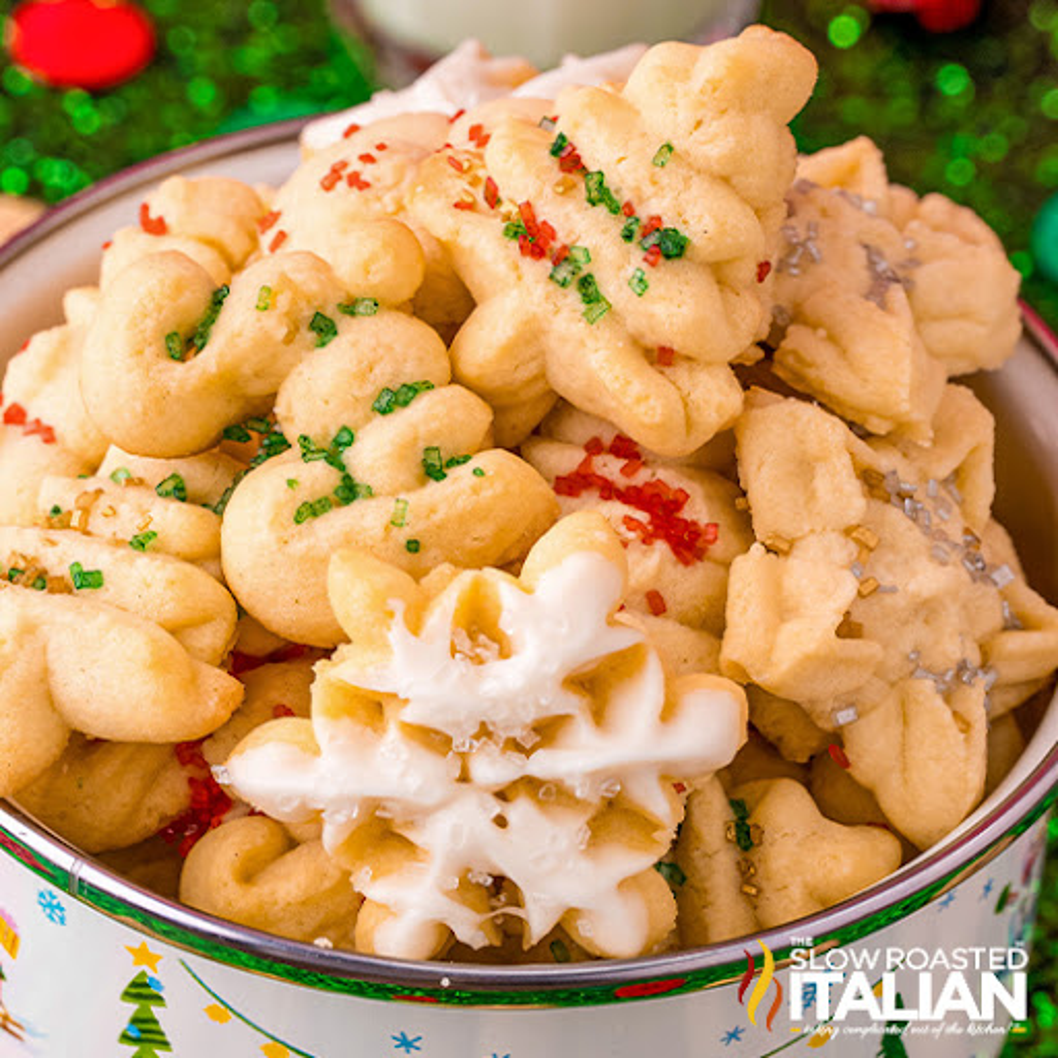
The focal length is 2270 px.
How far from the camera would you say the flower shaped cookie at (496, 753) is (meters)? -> 0.193 m
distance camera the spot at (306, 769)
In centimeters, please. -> 19.3 cm
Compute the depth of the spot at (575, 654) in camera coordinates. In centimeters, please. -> 19.0 cm
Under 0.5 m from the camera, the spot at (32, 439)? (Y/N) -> Y
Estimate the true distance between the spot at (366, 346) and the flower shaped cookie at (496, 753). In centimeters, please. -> 4.1 cm
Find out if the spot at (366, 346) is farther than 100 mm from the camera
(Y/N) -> Y
